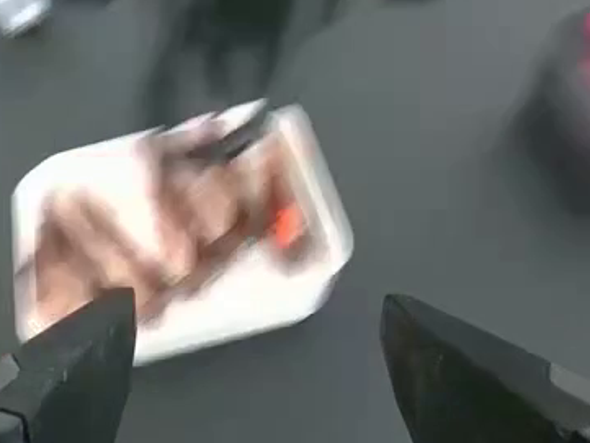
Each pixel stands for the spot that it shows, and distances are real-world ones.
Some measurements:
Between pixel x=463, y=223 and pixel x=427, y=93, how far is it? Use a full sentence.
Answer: The actual distance between pixel x=427, y=93 and pixel x=463, y=223 is close to 12.8 cm.
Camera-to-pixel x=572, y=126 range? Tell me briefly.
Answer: Judging by eye, pixel x=572, y=126 is 40.3 cm from the camera.
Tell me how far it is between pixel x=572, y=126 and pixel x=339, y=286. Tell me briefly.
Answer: distance from pixel x=572, y=126 to pixel x=339, y=286 is roughly 19.9 cm
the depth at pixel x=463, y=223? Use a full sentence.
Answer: From where the picture was taken, pixel x=463, y=223 is about 41.8 cm away.
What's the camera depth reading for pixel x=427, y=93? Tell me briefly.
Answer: Pixel x=427, y=93 lies at roughly 47.9 cm from the camera.
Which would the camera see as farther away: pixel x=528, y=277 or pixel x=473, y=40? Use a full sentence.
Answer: Of pixel x=528, y=277 and pixel x=473, y=40, the one sitting further away is pixel x=473, y=40.
